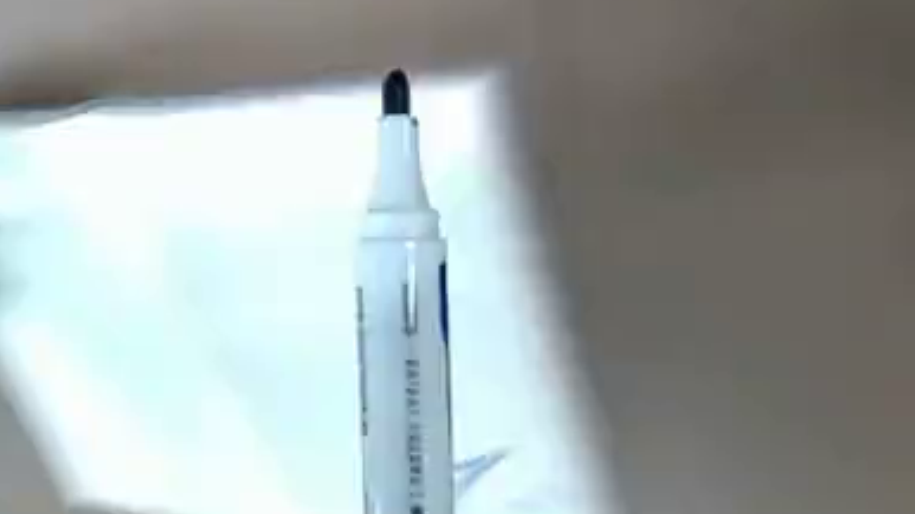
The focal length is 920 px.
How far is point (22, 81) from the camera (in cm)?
32.3
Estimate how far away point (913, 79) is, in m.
0.194
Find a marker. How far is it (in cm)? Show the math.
Pixel: (401, 259)
Endpoints: (363, 453), (451, 450)
Span in pixels = sqrt((451 - 363)^2 + (453 - 450)^2) = 88 px
Physical span ≈ 1.3 cm
Distance = focal length * physical span / span in pixels = 920 * 1.3 / 88 = 13.6 cm
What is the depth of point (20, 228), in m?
0.362
